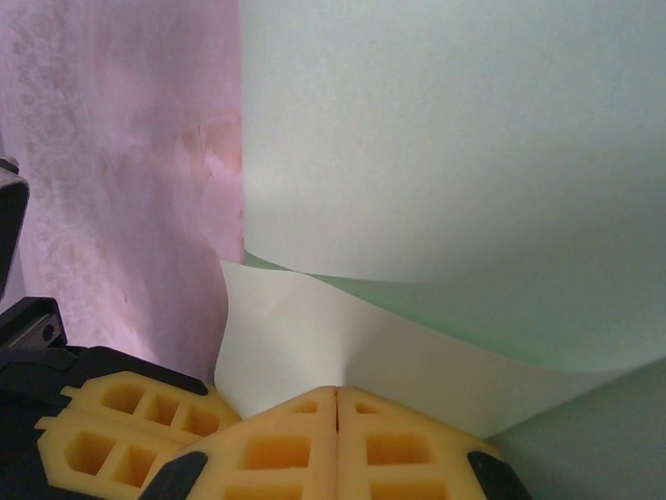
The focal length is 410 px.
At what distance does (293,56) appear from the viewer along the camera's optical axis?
0.092 metres

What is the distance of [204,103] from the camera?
0.404ft

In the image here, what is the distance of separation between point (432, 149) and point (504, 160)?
0.042 ft

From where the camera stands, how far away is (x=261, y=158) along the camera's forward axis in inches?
4.19

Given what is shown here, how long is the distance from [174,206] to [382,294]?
3.89 inches

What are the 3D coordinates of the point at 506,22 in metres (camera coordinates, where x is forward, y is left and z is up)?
(0.059, -0.025, 0.034)

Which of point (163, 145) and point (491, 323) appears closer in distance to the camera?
point (491, 323)

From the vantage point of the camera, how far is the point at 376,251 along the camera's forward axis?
0.082 m

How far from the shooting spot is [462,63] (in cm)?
6.4

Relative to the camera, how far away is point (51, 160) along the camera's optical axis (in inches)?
11.45

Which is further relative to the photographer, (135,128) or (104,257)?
(104,257)

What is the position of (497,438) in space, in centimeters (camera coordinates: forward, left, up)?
(6.8, -2.8, -3.1)

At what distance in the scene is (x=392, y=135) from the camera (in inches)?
2.97

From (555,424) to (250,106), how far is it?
0.096m

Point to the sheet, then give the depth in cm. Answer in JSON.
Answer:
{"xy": [447, 135], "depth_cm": 6.8}

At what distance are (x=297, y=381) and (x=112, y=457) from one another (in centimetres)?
4.9

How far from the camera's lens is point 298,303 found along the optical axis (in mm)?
102

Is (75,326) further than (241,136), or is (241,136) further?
(75,326)
